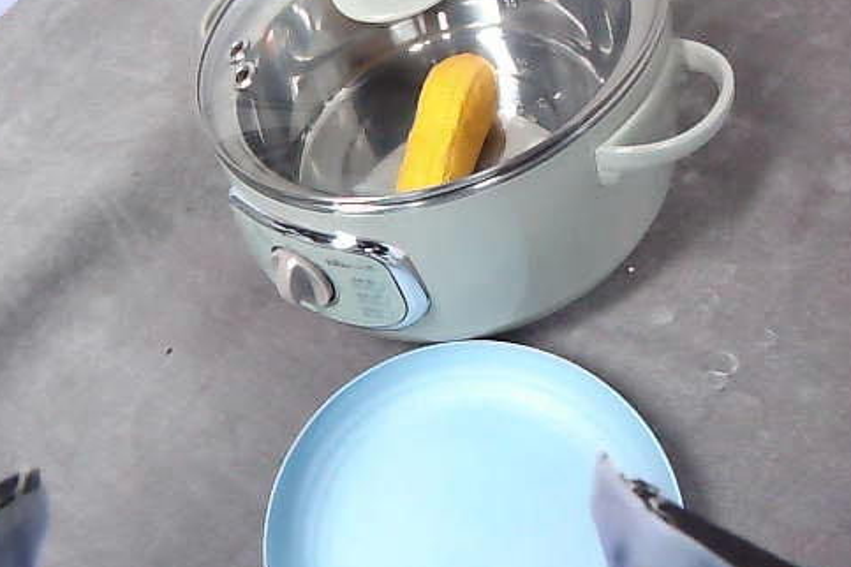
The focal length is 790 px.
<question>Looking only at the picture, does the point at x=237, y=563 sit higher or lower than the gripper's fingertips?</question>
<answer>The point at x=237, y=563 is lower in the picture.</answer>
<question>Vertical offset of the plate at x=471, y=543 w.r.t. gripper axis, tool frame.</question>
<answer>A correction of 0.161 m down.</answer>
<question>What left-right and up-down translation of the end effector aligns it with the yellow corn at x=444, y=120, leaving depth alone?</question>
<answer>That's 0.064 m to the right and 0.027 m up.</answer>
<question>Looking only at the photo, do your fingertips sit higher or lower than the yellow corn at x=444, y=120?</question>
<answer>The fingertips are lower in the photo.</answer>
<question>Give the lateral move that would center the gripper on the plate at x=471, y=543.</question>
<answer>Roughly 0.070 m to the right.</answer>
